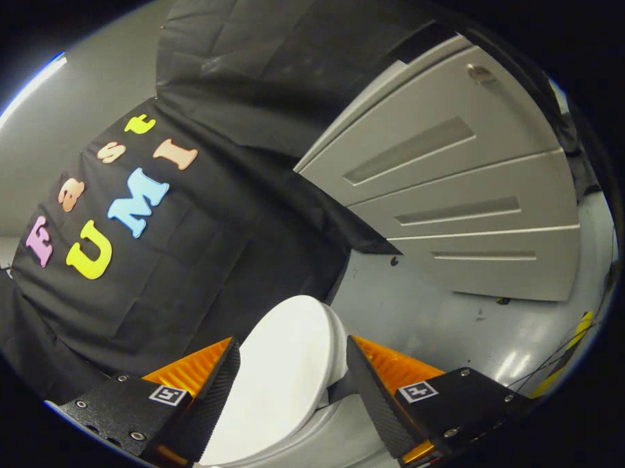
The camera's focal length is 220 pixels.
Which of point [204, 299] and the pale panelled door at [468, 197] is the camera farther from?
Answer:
Point [204, 299].
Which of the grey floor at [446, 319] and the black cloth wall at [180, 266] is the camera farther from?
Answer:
The black cloth wall.
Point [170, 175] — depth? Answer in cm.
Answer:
109.6 cm.
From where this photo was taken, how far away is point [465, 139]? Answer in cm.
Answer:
15.4 cm.
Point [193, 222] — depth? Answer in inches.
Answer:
41.7 in.
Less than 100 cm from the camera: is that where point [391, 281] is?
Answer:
Yes.
